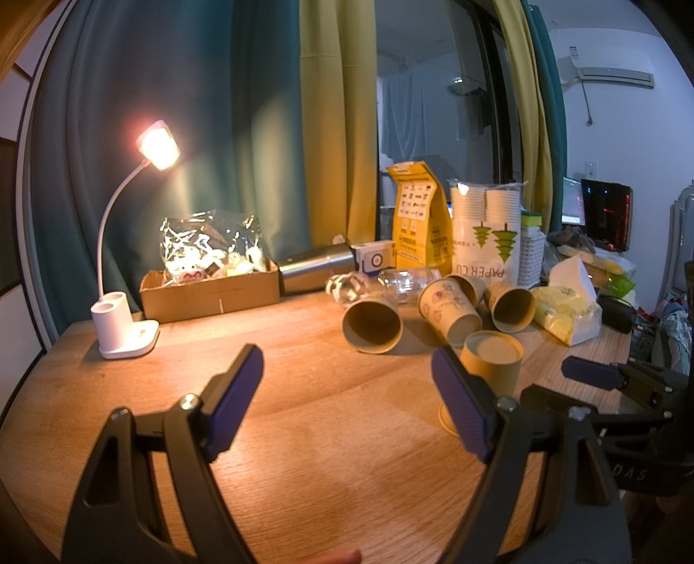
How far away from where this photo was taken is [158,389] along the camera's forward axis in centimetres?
23.3

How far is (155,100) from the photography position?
0.32 meters

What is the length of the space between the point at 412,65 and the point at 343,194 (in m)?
1.39

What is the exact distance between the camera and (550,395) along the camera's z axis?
108 millimetres

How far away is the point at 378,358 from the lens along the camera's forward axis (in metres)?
0.32

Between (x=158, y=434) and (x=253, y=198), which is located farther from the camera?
(x=253, y=198)

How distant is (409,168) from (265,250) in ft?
1.13

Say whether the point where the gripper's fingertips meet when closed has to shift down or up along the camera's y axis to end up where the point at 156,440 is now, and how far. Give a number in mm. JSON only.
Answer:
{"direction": "down", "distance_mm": 17}

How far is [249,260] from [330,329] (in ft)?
0.76

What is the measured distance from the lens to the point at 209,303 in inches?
16.61

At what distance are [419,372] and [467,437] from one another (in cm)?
22.4

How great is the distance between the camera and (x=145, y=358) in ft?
0.94

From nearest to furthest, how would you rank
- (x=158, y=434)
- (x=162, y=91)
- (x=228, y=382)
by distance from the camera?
(x=158, y=434) < (x=228, y=382) < (x=162, y=91)

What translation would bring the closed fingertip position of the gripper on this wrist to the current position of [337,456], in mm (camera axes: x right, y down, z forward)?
(-6, 105, 50)

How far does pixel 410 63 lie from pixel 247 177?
146.5cm

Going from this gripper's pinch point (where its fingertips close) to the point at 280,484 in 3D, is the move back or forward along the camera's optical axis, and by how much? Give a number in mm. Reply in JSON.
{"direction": "forward", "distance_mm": 19}

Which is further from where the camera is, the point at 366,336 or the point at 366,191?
the point at 366,191

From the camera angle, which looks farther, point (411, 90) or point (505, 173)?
point (411, 90)

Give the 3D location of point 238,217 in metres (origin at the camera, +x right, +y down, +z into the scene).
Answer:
(-0.223, -0.136, 0.515)

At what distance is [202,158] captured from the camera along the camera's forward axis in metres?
0.44

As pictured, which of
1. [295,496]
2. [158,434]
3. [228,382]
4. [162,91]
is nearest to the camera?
[158,434]

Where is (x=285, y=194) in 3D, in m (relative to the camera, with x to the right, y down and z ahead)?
(-0.117, -0.169, 0.489)

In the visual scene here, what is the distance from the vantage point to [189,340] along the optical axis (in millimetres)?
347

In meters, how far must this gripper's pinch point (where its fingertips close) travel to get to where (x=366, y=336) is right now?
0.23

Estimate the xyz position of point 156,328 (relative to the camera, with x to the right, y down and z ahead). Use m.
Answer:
(-0.305, 0.075, 0.347)

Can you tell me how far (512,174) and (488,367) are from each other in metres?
1.32

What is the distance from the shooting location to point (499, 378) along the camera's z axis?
0.17 metres
